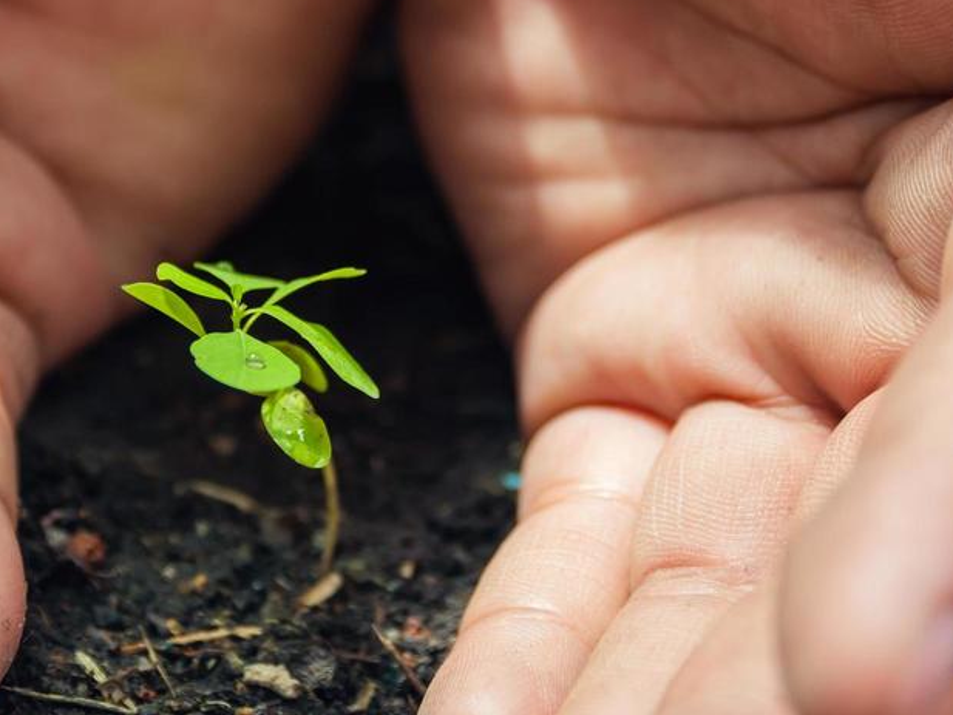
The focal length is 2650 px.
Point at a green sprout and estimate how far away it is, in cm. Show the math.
Position in the image: (266, 360)
Opposite edges: (198, 264), (342, 518)
Size in pixels = √((342 − 198)² + (518 − 264)²) = 292 px
Real size ≈ 2.6 cm
Depth = focal length × real size / size in pixels = 2650 × 2.6 / 292 = 23.6 cm
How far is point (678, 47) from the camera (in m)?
0.27
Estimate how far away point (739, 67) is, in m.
0.27
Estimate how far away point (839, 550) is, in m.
0.18
